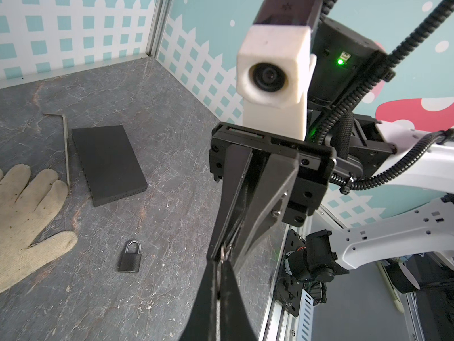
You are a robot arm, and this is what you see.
The move from the pale work glove at [10, 209] to the black padlock at [131, 259] in camera left/right, up/down and forward/back is 170 mm right, 93 mm down and 40 mm forward.
Horizontal side of the fingertips where the black box at [114, 174] appears: left
